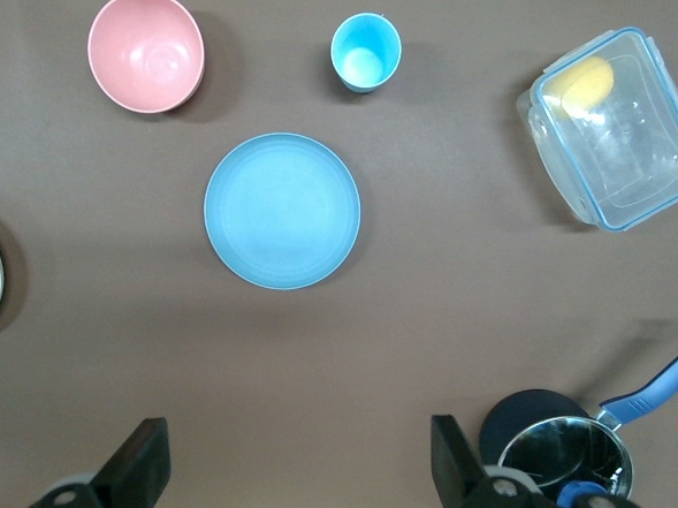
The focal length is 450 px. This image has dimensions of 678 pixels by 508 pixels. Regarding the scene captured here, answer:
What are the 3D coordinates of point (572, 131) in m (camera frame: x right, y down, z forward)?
(0.265, -0.139, 0.509)

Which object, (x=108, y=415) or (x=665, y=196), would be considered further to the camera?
(x=108, y=415)

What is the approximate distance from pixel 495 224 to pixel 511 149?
3.82 inches

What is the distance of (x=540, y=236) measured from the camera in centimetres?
58.9

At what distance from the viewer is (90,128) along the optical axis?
574 millimetres

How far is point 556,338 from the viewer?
610mm

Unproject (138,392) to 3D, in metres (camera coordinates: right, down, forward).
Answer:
(-0.287, 0.198, 0.628)

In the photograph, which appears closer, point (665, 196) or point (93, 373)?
point (665, 196)

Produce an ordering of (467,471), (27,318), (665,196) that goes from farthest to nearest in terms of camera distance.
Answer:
(27,318) → (665,196) → (467,471)

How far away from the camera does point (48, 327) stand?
615 mm

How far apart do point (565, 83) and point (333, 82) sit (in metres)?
0.270

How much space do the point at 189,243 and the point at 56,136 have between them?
0.725 feet

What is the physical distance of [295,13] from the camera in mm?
551

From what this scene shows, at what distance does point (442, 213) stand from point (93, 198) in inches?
18.27

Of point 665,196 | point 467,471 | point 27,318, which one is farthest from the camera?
point 27,318

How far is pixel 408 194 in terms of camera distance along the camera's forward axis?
58.3 centimetres

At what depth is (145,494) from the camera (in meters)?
0.128

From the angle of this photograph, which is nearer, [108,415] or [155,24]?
[155,24]

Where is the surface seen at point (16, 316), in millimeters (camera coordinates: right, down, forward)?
(-454, 88, 612)

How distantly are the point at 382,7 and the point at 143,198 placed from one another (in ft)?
1.283

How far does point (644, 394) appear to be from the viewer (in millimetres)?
537

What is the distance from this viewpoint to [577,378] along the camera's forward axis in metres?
0.619

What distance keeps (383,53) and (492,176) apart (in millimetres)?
206
